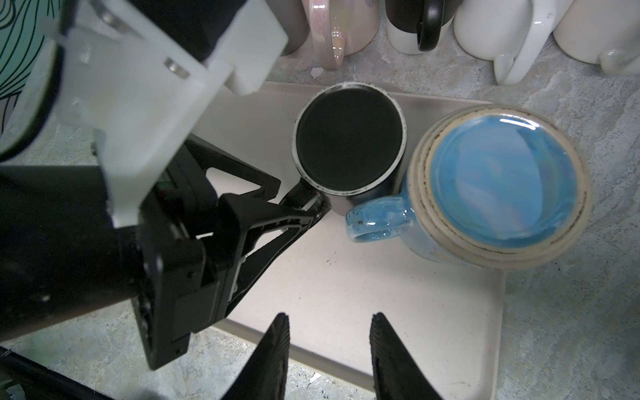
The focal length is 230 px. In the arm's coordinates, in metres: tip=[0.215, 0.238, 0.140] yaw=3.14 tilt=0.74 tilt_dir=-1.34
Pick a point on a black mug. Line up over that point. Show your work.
Black mug: pixel (410, 27)
Spot straight below the gripper: (354, 289)
Gap right in the image ≈ 0.068 m
Gap up in the image ≈ 0.248 m
Image right, in the arm's axes = (cos(yaw), sin(yaw)) = (cos(3.14), sin(3.14)) = (-1.000, 0.002)
Image up, in the arm's axes = (-sin(yaw), cos(yaw)) = (-0.002, -1.000)
Move = gap right * image right + gap up * image up = 0.068 * (-1.000, 0.002) + 0.248 * (-0.002, -1.000) = (-0.068, -0.248) m
Goal = tip + move = (0.215, 0.238) + (-0.068, -0.248) = (0.147, -0.010) m
Distance to move = sqrt((-0.068)^2 + (-0.248)^2) = 0.257 m
Lined up before moving (within 0.02 m)? 0.257 >= 0.02, so no
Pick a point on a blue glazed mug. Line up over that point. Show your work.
Blue glazed mug: pixel (492, 203)
Spot straight below the gripper: (354, 289)
Gap right in the image ≈ 0.080 m
Gap up in the image ≈ 0.052 m
Image right, in the arm's axes = (cos(yaw), sin(yaw)) = (cos(3.14), sin(3.14)) = (-1.000, 0.002)
Image up, in the arm's axes = (-sin(yaw), cos(yaw)) = (-0.002, -1.000)
Move = gap right * image right + gap up * image up = 0.080 * (-1.000, 0.002) + 0.052 * (-0.002, -1.000) = (-0.080, -0.052) m
Goal = tip + move = (0.215, 0.238) + (-0.080, -0.052) = (0.135, 0.186) m
Distance to move = sqrt((-0.080)^2 + (-0.052)^2) = 0.095 m
Lined up before moving (within 0.02 m)? 0.095 >= 0.02, so no
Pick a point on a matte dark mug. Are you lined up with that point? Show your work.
Matte dark mug: pixel (350, 129)
Spot straight below the gripper: (354, 289)
Gap right in the image ≈ 0.008 m
Gap up in the image ≈ 0.109 m
Image right, in the arm's axes = (cos(yaw), sin(yaw)) = (cos(3.14), sin(3.14)) = (-1.000, 0.002)
Image up, in the arm's axes = (-sin(yaw), cos(yaw)) = (-0.002, -1.000)
Move = gap right * image right + gap up * image up = 0.008 * (-1.000, 0.002) + 0.109 * (-0.002, -1.000) = (-0.008, -0.109) m
Goal = tip + move = (0.215, 0.238) + (-0.008, -0.109) = (0.207, 0.129) m
Distance to move = sqrt((-0.008)^2 + (-0.109)^2) = 0.109 m
Lined up (within 0.02 m)? 0.109 >= 0.02, so no
